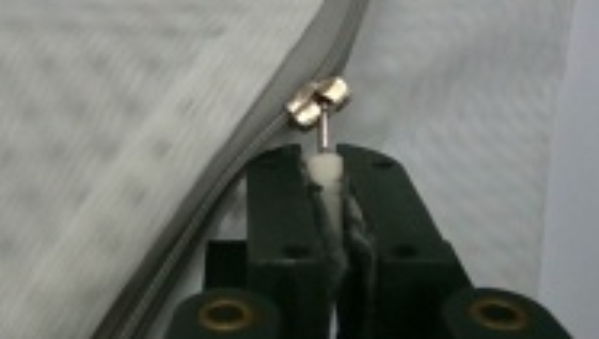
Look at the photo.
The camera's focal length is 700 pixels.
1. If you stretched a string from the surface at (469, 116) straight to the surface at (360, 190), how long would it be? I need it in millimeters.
They're about 98 millimeters apart.
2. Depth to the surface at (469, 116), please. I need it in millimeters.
179 millimeters from the camera.
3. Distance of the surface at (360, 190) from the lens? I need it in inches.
Estimated at 4 inches.
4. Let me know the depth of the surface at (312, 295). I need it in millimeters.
Roughly 74 millimeters.
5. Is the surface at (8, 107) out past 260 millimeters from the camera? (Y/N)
N
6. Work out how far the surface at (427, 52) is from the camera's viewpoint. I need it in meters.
Its depth is about 0.18 meters.
